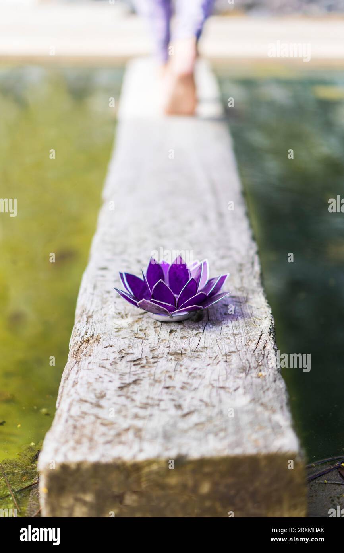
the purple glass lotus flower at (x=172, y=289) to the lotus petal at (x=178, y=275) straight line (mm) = 19
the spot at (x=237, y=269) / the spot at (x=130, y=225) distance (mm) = 234
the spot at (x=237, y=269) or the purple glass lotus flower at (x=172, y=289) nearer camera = purple glass lotus flower at (x=172, y=289)
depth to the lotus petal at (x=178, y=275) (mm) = 1100
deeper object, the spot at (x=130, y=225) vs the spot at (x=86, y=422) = spot at (x=130, y=225)
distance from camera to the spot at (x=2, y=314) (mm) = 1420
